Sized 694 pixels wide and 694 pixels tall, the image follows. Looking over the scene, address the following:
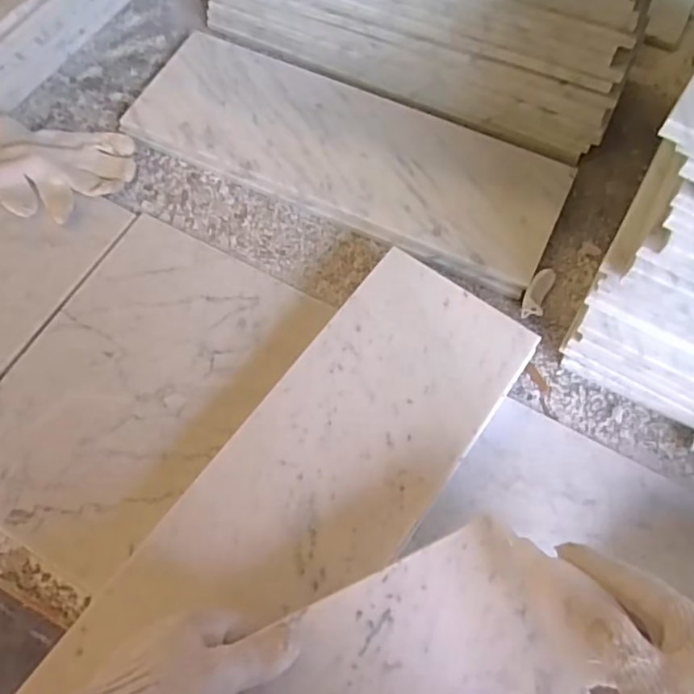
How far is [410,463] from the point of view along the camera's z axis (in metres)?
0.455

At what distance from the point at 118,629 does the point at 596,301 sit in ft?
1.354

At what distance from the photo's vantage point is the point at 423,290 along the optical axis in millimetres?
513

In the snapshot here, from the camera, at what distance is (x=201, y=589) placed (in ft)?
1.366

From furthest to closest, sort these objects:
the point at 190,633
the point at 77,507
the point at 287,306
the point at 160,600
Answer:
the point at 287,306 → the point at 77,507 → the point at 160,600 → the point at 190,633

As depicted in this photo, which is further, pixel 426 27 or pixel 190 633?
pixel 426 27

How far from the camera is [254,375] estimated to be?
0.526 metres

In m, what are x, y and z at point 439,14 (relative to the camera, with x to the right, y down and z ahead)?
(0.088, -0.318, 0.564)

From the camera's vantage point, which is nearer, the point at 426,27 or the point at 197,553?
the point at 197,553

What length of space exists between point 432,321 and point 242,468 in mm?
198

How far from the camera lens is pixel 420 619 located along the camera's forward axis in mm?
375

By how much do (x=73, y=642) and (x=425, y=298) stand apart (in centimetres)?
37.1

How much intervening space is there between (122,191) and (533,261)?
0.418 m

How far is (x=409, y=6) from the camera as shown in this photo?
56.4 centimetres

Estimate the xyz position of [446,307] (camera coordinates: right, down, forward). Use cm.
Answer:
(8.6, -3.4, 50.8)

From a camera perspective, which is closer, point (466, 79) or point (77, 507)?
point (77, 507)

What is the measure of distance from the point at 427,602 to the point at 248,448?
174 mm

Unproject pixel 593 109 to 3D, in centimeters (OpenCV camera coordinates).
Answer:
(23.9, -23.0, 57.0)

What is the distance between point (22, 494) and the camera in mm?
486

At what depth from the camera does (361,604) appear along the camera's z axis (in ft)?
1.243

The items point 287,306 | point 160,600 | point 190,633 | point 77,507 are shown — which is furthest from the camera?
point 287,306

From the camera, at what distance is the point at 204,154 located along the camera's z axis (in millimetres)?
609

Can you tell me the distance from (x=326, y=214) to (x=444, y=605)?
37.7 cm
